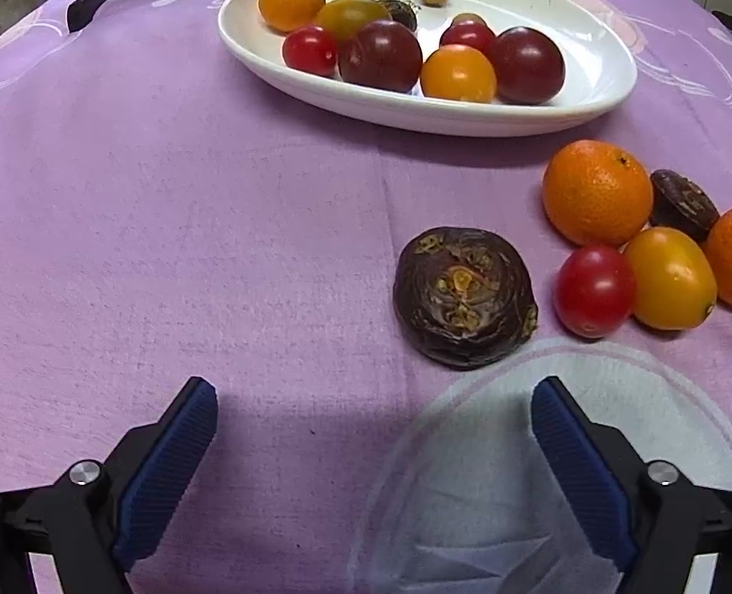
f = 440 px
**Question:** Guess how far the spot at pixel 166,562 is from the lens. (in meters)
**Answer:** approximately 0.099 m

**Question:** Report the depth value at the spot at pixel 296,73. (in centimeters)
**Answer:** approximately 15.9 cm

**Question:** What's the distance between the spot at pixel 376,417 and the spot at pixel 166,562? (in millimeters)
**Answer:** approximately 77 mm

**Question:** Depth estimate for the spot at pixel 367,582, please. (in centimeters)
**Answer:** approximately 10.0 cm

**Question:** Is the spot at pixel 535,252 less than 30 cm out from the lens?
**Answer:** yes

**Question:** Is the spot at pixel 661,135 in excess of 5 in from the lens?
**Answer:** yes

